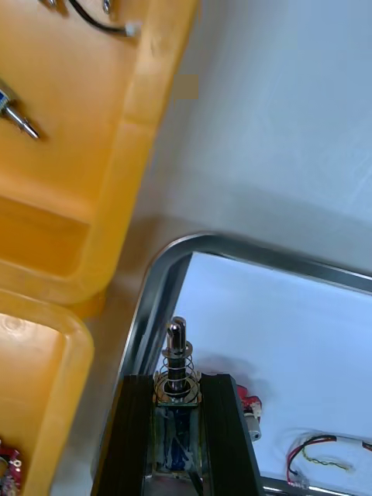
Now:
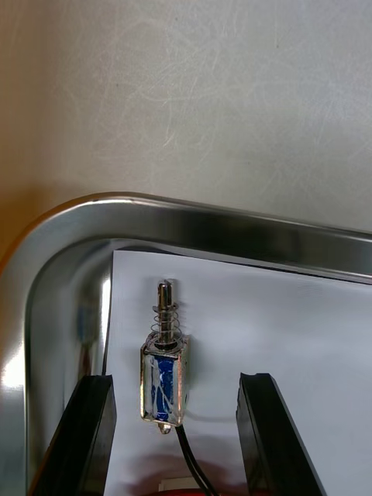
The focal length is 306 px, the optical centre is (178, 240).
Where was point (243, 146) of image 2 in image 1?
[264, 209]
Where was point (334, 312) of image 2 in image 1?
[297, 294]
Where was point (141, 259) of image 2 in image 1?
[205, 258]
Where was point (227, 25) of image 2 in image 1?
[265, 154]
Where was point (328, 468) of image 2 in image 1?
[283, 379]
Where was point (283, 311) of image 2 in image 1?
[272, 291]
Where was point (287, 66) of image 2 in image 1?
[290, 175]
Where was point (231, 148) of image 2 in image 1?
[258, 209]
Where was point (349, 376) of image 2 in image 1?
[301, 328]
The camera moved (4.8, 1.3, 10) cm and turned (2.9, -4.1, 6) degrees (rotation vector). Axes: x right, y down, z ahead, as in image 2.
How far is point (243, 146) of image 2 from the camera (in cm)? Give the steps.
Same point in image 1: (264, 209)
Lens distortion: small
With the camera's turn undone = (264, 209) rotated by (-2.9, 4.1, -6) degrees = (285, 214)
Disparity in y = 214 - 146 = 68 px
Pixels from centre = 214 - 240 = -26 px
Depth = (focal length * move down - pixels from centre * move ahead) / disparity = (306 * 1.3 - (-26) * 10) / 68 = (397.8 - (-260)) / 68 = 657.8 / 68 = 9.7 cm
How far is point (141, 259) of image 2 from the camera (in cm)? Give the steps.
Same point in image 1: (205, 258)
Lens distortion: small
With the camera's turn undone = (205, 258) rotated by (-2.9, 4.1, -6) degrees = (230, 270)
Disparity in x = 230 - 141 = 89 px
Pixels from centre = 230 - 178 = 52 px
Depth = (focal length * move right - pixels from centre * move ahead) / disparity = (306 * 4.8 - 52 * 10) / 89 = (1468.8 - 520) / 89 = 948.8 / 89 = 10.7 cm
